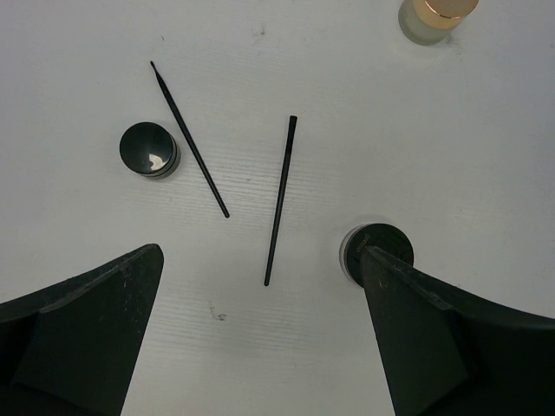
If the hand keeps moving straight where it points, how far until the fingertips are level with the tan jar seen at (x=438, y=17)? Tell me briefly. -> Approx. 24.1 cm.
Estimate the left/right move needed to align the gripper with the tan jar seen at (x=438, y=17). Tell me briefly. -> About 15.0 cm to the right, I think.
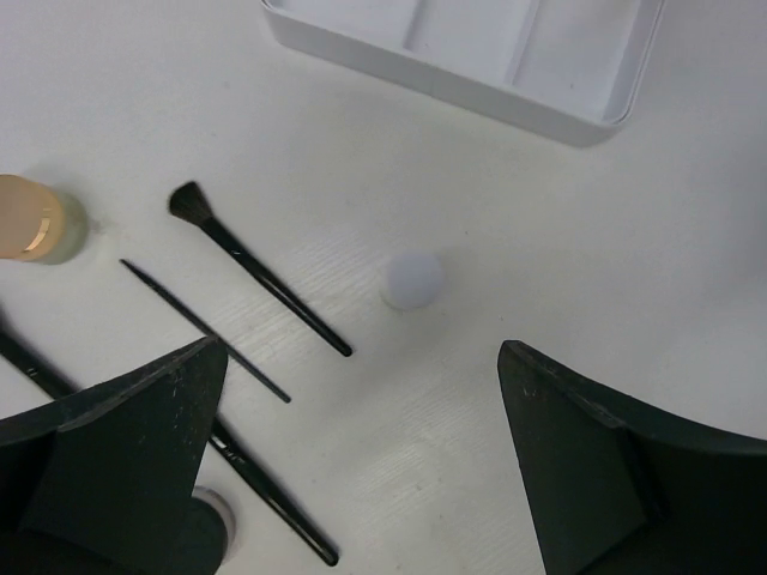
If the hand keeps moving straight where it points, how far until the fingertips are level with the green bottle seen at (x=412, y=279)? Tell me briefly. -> Approx. 13.4 cm.
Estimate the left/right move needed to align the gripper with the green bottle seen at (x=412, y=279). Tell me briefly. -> About 2.9 cm to the right, I think.
